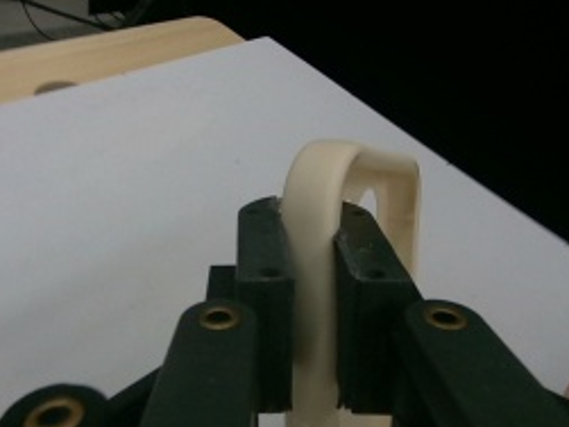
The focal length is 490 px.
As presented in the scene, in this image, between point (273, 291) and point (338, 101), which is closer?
point (273, 291)

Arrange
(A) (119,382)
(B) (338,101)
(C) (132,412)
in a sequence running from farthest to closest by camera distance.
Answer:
(B) (338,101)
(A) (119,382)
(C) (132,412)

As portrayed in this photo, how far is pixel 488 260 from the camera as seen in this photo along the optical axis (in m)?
0.398

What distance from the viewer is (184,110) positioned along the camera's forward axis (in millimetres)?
417

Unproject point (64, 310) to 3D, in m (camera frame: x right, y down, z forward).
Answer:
(-0.121, 0.053, 0.265)

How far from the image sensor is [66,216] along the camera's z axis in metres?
0.306

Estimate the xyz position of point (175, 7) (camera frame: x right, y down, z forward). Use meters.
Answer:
(-0.305, -0.574, 1.352)

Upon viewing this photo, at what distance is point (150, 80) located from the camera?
0.432 meters

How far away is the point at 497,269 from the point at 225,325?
1.214 ft

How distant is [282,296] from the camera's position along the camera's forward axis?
7.9cm

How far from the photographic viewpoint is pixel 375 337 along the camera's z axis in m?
0.081

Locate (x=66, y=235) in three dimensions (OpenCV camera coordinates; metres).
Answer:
(-0.134, 0.013, 0.297)

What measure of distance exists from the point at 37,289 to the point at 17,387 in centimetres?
5.6

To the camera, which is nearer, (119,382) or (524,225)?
(119,382)

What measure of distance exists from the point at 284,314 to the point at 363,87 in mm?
1050

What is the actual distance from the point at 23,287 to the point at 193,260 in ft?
0.326

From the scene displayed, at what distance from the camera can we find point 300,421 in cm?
9.5

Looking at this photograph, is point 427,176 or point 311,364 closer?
point 311,364

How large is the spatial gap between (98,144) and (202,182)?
0.083 m

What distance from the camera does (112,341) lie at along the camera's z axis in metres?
0.260

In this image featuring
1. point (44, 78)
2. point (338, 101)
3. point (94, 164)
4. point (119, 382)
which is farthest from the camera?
point (338, 101)

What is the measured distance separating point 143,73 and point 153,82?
0.049ft

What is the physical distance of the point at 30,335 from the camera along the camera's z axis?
0.249 meters
